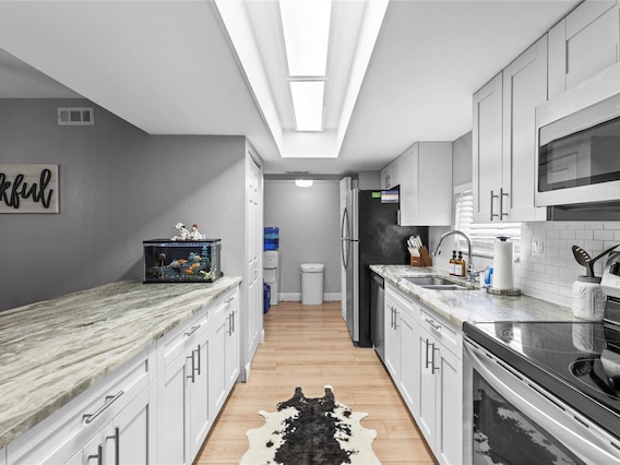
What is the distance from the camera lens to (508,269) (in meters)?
2.11

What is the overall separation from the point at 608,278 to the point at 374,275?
2.48 metres

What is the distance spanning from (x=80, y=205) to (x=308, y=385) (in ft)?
8.35

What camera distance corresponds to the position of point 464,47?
65.6 inches

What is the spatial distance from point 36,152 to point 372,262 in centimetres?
341

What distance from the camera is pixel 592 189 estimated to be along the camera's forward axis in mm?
1136

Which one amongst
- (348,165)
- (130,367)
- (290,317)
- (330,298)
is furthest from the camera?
(330,298)

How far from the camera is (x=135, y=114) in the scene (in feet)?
8.62

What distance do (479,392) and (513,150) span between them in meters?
1.18

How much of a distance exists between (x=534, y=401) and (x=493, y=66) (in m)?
1.62

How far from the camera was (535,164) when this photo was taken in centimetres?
145

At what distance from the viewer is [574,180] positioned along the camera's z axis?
123cm

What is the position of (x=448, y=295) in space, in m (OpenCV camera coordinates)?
(0.83, 0.38, 2.13)

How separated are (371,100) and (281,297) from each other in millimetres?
4977

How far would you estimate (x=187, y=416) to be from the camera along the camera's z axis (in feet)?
6.00

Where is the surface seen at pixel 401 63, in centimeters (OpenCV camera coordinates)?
(47, -87, 183)

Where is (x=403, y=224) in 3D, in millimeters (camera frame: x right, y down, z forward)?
(1046, -90, 3963)

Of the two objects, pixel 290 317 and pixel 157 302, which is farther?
pixel 290 317

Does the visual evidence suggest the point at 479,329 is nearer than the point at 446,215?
Yes

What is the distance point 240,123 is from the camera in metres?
2.85

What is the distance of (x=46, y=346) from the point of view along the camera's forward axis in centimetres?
124

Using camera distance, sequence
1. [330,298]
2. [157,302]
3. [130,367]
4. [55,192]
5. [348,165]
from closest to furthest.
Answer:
[130,367] → [157,302] → [55,192] → [348,165] → [330,298]

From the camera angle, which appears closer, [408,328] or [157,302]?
[157,302]
